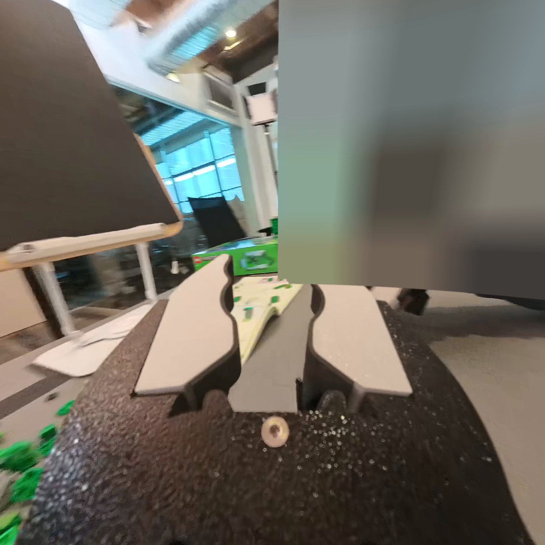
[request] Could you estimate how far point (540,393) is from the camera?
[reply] 0.165 meters.
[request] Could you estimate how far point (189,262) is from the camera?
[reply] 3.646 meters.
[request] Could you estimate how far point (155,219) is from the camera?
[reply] 0.442 meters.
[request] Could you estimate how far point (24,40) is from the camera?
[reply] 0.356 meters.
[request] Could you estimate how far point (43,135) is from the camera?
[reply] 0.335 meters.
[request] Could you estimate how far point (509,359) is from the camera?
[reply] 0.199 meters.
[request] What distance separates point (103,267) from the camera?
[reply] 3.287 meters.
